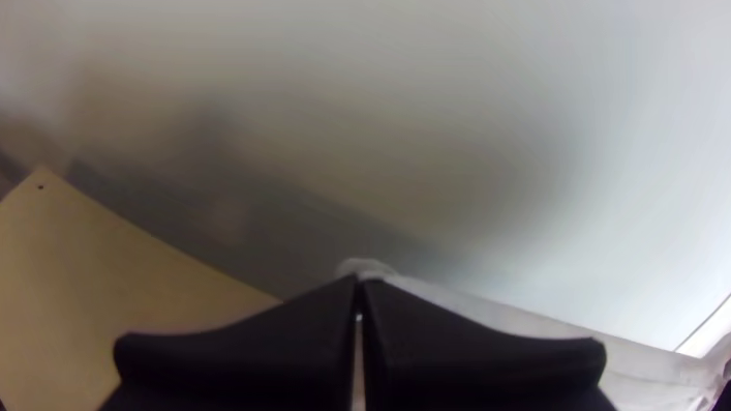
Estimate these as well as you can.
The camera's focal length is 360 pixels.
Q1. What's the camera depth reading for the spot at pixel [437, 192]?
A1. Maybe 38.1 centimeters.

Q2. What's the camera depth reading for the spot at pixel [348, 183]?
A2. Maybe 38.4 centimeters.

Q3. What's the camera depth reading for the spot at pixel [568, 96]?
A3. Maybe 32.0 centimeters.

